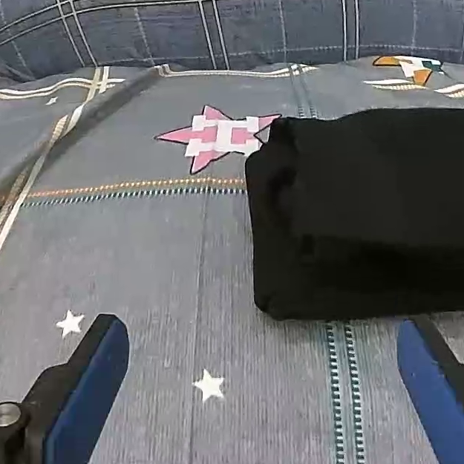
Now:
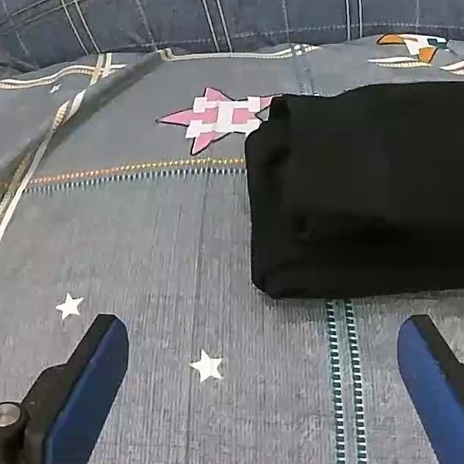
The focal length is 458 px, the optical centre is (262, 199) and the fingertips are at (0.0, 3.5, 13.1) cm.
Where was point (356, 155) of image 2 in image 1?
[361, 181]
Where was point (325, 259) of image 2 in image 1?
[327, 281]
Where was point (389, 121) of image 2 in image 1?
[391, 145]
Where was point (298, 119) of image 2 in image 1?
[303, 142]
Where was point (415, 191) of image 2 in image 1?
[418, 217]
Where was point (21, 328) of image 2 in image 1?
[19, 345]
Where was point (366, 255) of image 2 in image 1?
[368, 279]
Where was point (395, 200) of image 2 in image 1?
[398, 223]
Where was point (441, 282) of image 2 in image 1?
[438, 304]
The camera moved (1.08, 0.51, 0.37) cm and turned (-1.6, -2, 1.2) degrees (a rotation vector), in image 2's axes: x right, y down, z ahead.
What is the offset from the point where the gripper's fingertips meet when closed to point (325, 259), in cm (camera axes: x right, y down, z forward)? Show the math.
Same point in image 1: (327, 281)
Lens distortion: small
With the camera's turn undone = (327, 281) rotated by (1.6, 2, -1.2) degrees = (345, 267)
Disparity in x = 345 - 325 = 20 px
Pixels from centre = 345 - 262 = 83 px
Depth = (focal length * move right - pixels from centre * move ahead) / disparity = (458 * 1.08 - 83 * 0.37) / 20 = (494.64 - 30.71) / 20 = 463.93 / 20 = 23.2 cm
Right of the camera = (x - centre x) * depth / focal length = (325 - 262) * 23.2 / 458 = 3.2 cm
Down from the camera = (y - centre y) * depth / focal length = (259 - 199) * 23.2 / 458 = 3.0 cm
From the fingertips = (right, down, depth) - fingertips = (3.2, 3.0, 23.2) - (0.0, 3.5, 13.1) = (3.2, -0.5, 10.1) cm
Would closing now pinch that exact spot? no
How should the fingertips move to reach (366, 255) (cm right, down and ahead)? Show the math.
Same point in image 1: (368, 279)
Lens distortion: small
With the camera's turn undone = (368, 279) rotated by (1.6, 2, -1.2) degrees = (386, 264)
Disparity in x = 386 - 366 = 20 px
Pixels from centre = 386 - 262 = 124 px
Depth = (focal length * move right - pixels from centre * move ahead) / disparity = (458 * 1.08 - 124 * 0.37) / 20 = (494.64 - 45.88) / 20 = 448.76 / 20 = 22.4 cm
Right of the camera = (x - centre x) * depth / focal length = (366 - 262) * 22.4 / 458 = 5.1 cm
Down from the camera = (y - centre y) * depth / focal length = (255 - 199) * 22.4 / 458 = 2.7 cm
From the fingertips = (right, down, depth) - fingertips = (5.1, 2.7, 22.4) - (0.0, 3.5, 13.1) = (5.1, -0.8, 9.3) cm
Would closing now pinch that exact spot? no
